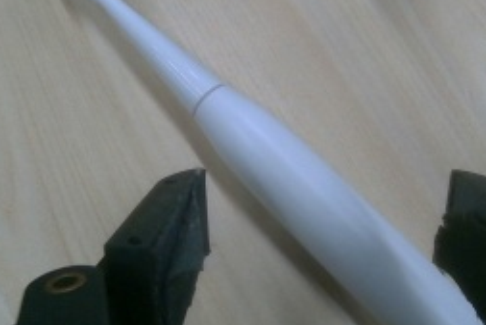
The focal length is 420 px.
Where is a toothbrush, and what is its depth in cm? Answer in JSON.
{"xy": [365, 252], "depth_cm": 12.8}
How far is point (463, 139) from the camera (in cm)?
17.3
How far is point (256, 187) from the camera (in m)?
0.139
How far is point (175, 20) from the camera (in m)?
0.169
